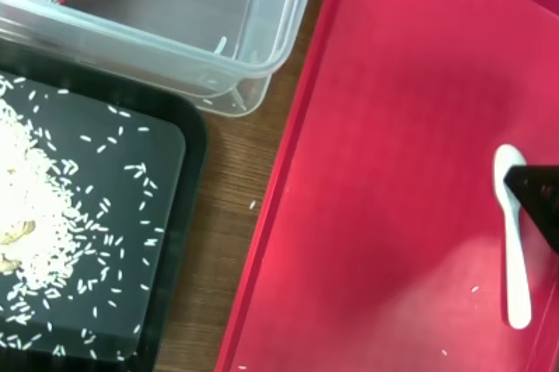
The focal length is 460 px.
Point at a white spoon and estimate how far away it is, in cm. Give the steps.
Pixel: (507, 157)
Edge pixels: (508, 145), (515, 327)
Size in pixels = √((515 − 508)² + (327 − 145)²) = 182 px
Real size ≈ 15.7 cm
Depth = focal length × real size / size in pixels = 460 × 15.7 / 182 = 39.7 cm
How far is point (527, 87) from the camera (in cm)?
37.2
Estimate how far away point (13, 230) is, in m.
0.272
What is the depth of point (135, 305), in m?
0.302
